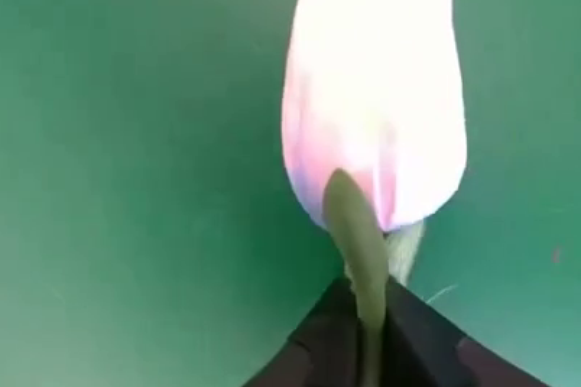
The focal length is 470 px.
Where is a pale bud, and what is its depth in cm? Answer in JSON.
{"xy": [373, 90], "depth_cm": 9.7}
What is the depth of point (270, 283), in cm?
11.4
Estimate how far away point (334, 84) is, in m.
0.098
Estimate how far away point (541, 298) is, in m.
0.112
